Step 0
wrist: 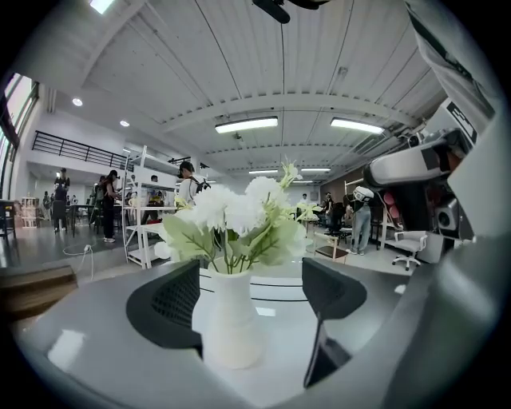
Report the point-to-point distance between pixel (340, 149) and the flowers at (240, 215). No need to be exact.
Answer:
4.7 metres
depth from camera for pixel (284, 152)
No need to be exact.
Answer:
4.0 metres
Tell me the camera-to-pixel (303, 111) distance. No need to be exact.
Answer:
2.0 metres
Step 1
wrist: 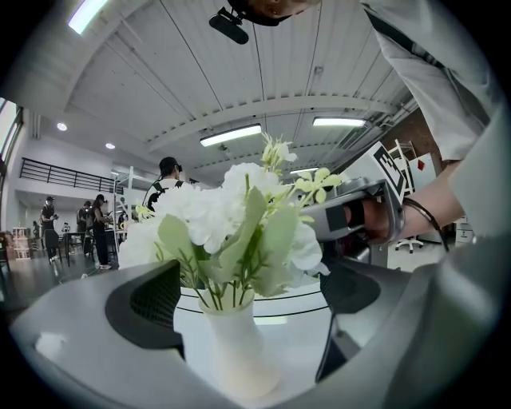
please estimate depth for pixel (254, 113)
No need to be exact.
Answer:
1.8 metres
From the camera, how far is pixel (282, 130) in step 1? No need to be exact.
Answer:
2.7 metres
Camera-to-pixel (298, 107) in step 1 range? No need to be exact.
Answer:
1.7 metres
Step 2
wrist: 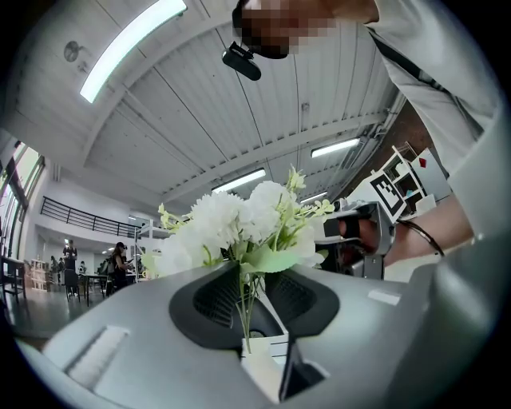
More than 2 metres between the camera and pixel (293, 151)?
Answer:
yes
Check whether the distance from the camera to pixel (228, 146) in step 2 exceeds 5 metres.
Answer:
no
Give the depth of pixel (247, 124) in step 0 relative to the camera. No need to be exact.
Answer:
2.0 metres
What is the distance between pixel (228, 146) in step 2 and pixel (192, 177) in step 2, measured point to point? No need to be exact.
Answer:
1.1 metres
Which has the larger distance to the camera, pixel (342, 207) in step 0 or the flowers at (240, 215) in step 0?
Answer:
pixel (342, 207) in step 0
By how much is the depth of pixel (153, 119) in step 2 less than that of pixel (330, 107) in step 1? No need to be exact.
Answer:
0.5 metres
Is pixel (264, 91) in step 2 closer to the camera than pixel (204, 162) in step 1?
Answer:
yes
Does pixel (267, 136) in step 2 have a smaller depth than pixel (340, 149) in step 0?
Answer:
yes
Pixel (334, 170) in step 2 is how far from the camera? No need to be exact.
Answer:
3.8 metres
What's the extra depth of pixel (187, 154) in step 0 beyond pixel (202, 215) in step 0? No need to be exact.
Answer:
3.2 metres
